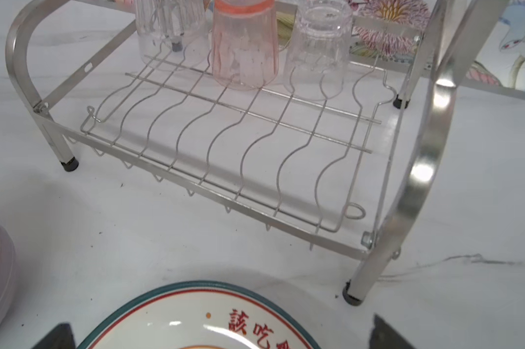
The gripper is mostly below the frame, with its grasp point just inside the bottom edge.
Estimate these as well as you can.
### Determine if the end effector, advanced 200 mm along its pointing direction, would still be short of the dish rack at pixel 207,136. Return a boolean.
True

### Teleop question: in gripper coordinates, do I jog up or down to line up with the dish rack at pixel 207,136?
Down

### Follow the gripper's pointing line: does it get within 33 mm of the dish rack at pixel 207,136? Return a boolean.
False

